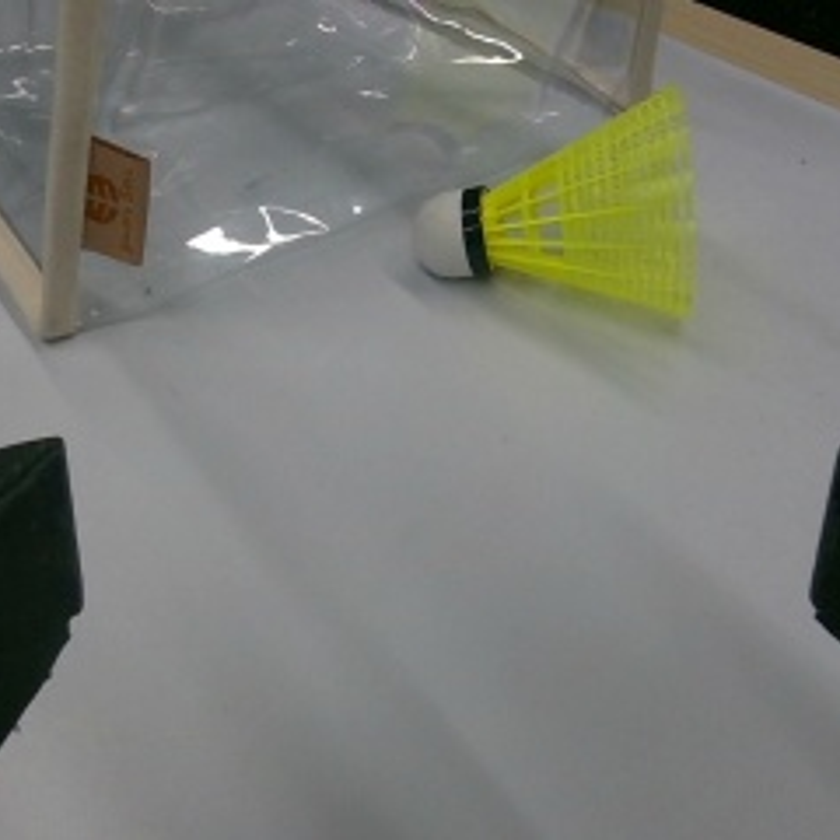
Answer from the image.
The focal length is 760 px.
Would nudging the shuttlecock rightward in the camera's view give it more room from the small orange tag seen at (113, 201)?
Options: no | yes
yes
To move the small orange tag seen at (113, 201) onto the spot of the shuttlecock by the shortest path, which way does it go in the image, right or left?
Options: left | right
right
